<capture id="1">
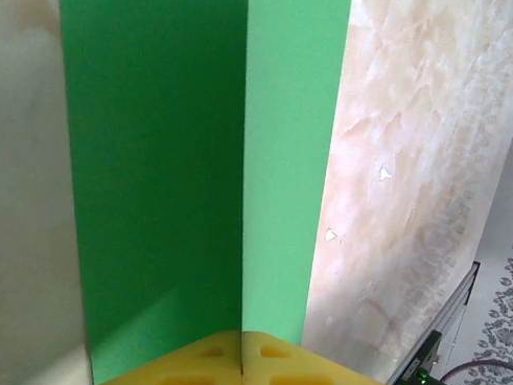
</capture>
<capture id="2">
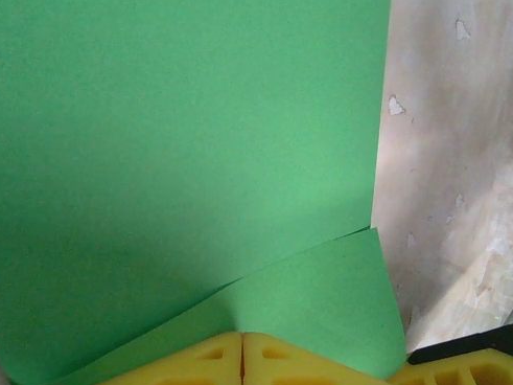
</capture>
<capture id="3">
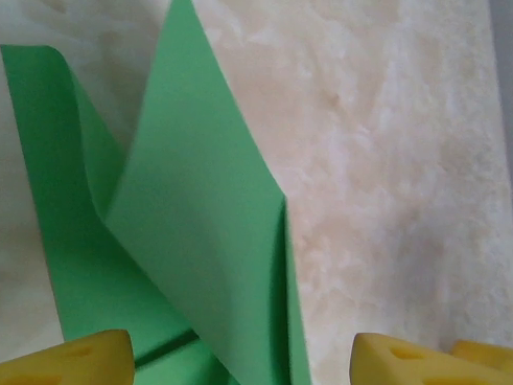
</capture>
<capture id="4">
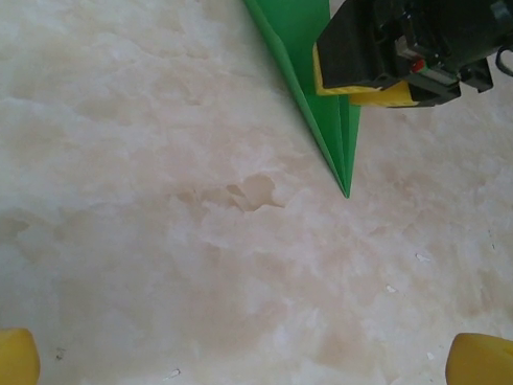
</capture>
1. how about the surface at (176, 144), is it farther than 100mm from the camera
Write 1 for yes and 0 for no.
1
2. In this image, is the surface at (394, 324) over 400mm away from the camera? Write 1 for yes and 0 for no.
0
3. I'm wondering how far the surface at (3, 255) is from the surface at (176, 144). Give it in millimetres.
122mm
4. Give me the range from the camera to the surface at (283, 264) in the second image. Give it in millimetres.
101mm
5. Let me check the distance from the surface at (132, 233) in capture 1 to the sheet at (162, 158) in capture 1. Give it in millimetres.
18mm
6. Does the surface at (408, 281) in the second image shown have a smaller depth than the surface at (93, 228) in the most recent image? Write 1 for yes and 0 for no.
1
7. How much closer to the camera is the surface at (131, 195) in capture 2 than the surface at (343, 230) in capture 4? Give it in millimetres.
246mm
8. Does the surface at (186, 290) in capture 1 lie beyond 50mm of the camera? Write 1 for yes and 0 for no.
1
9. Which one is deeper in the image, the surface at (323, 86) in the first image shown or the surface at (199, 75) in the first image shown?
the surface at (323, 86) in the first image shown
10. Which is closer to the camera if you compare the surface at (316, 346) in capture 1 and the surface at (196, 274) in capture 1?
the surface at (196, 274) in capture 1
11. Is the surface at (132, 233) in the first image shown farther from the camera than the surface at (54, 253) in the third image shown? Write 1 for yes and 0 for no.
0
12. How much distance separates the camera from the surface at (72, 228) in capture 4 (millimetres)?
213mm
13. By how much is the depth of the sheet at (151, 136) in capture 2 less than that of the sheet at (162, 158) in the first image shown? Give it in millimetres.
22mm
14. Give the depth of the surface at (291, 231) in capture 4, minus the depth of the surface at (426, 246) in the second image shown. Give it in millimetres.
118mm
